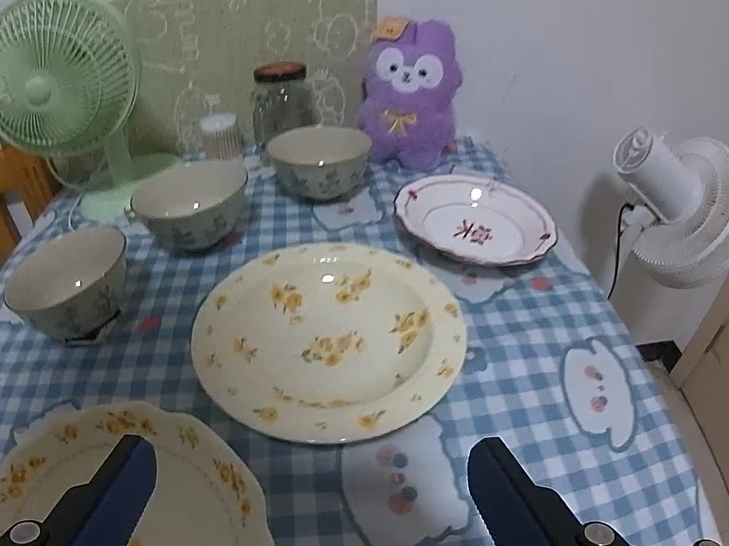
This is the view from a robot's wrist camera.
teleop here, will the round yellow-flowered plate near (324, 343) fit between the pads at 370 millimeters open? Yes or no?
Yes
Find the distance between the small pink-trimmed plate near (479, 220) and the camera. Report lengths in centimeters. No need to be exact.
46 centimeters
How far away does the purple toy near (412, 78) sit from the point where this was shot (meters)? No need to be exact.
0.50 meters
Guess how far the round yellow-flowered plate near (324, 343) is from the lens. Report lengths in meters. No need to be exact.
0.35 meters
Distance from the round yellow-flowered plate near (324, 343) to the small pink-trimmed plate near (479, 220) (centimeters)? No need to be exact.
25 centimeters
